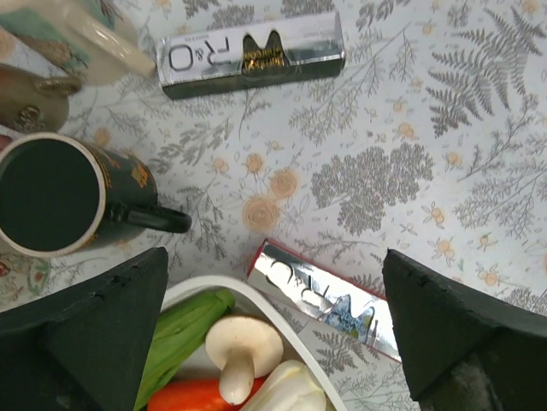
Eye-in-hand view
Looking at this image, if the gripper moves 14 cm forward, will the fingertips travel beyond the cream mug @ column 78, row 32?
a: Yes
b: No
b: No
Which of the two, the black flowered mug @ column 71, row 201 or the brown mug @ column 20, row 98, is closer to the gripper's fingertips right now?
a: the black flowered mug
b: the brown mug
a: the black flowered mug
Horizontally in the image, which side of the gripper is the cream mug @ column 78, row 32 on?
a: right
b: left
b: left
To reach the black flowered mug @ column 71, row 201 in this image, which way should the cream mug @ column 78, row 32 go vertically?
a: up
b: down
b: down
